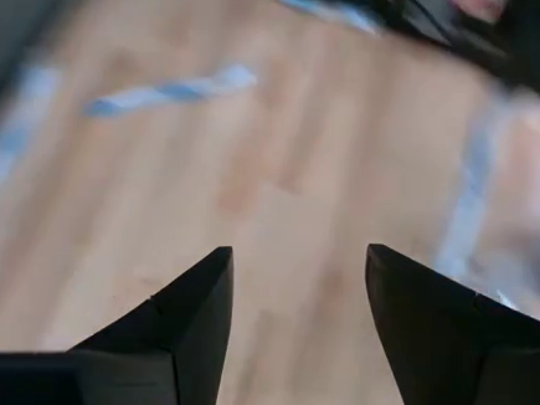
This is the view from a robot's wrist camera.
the point at (117, 97) distance from viewpoint:
0.44 meters
the point at (355, 363) farther than the point at (469, 393) by:
0.33 meters
measured distance the point at (117, 97) to the point at (149, 193):
0.12 meters
the point at (150, 182) z distance from camera:
0.42 meters
